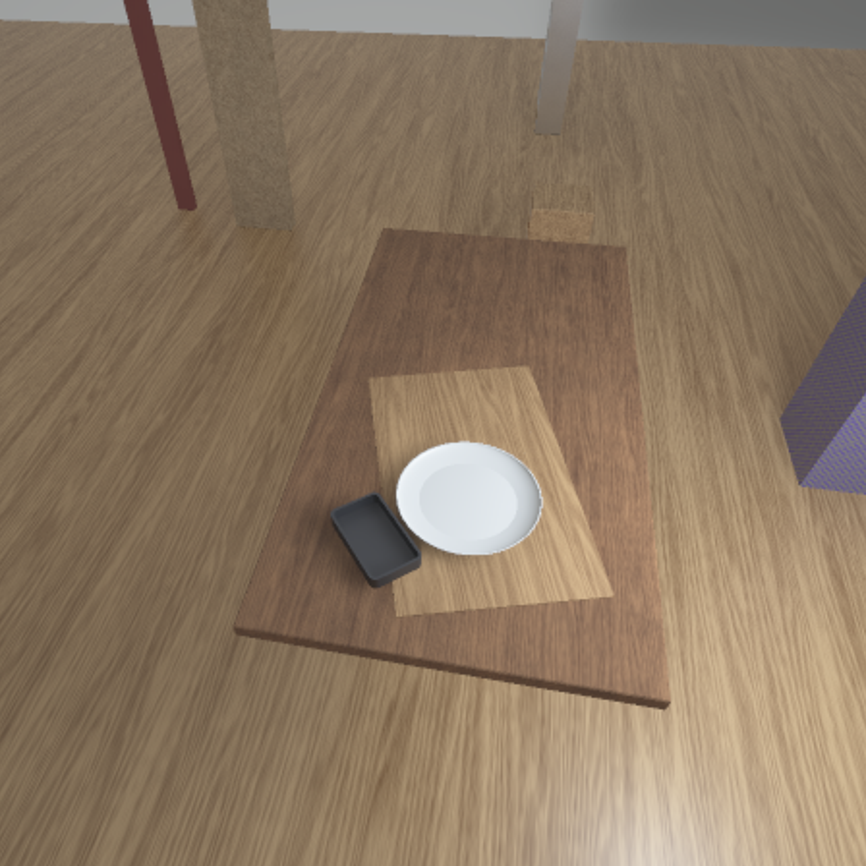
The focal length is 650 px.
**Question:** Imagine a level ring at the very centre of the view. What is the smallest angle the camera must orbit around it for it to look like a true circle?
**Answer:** about 44 degrees

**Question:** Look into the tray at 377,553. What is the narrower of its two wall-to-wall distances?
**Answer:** about 7 cm

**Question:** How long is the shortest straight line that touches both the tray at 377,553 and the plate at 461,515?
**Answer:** about 1 cm

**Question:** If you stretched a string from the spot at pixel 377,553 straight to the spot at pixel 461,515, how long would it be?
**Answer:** about 14 cm

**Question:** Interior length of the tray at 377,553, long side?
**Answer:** about 13 cm

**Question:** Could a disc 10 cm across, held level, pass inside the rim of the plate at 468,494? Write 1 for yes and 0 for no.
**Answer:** 1

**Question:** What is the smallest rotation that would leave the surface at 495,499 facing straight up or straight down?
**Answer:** about 0 degrees

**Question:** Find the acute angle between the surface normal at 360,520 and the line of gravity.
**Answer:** about 2 degrees

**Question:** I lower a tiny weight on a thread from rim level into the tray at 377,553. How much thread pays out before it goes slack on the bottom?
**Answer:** about 2 cm

